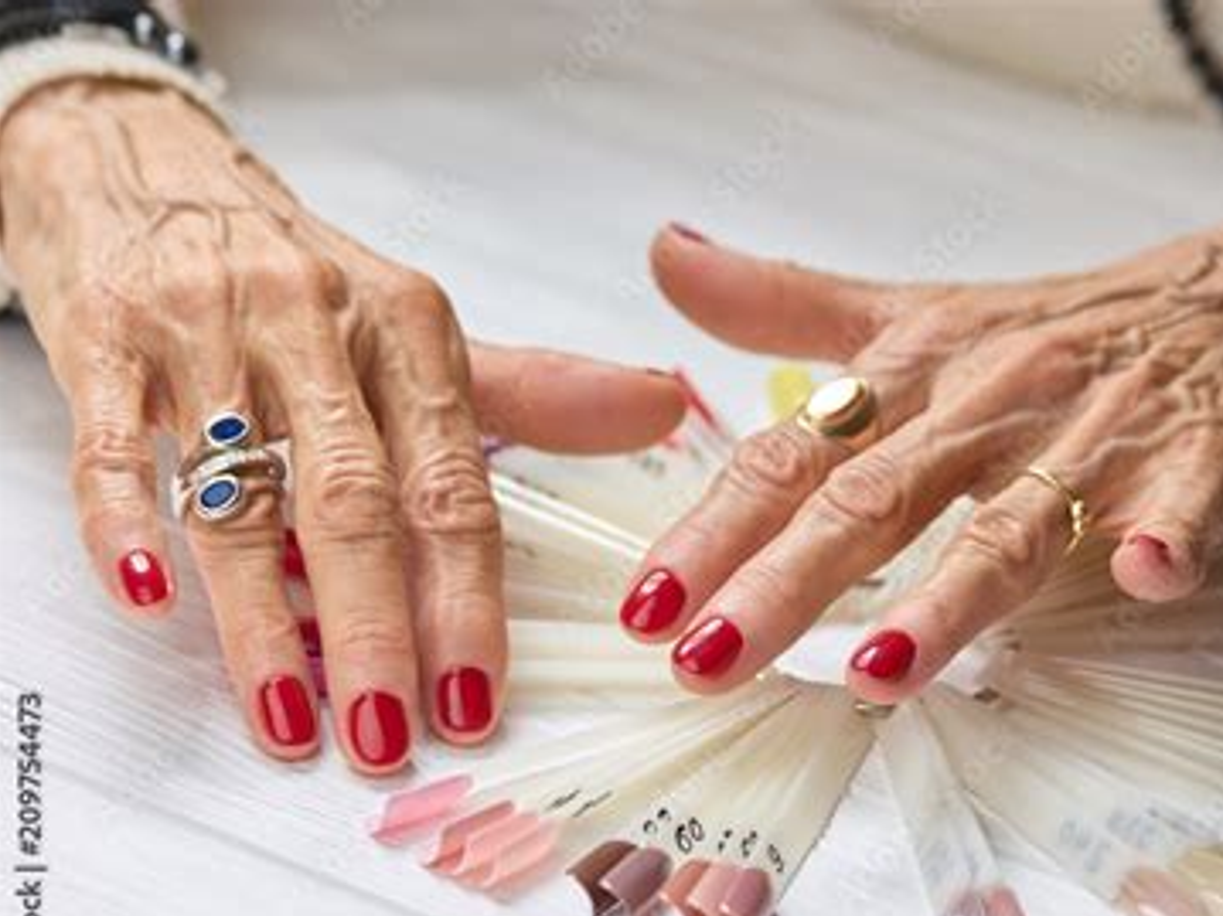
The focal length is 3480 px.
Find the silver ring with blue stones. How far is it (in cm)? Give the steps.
Location: (226, 468)
Endpoints: (182, 512), (253, 427)
Size in pixels = sqrt((253 - 182)^2 + (512 - 427)^2) = 111 px
Real size ≈ 2.3 cm
Distance from the camera = focal length * real size / size in pixels = 3480 * 2.3 / 111 = 72.1 cm
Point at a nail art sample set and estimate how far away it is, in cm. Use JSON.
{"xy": [948, 754], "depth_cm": 71.4}
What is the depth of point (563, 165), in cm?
93.9
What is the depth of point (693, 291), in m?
0.785
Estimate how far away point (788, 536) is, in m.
0.717
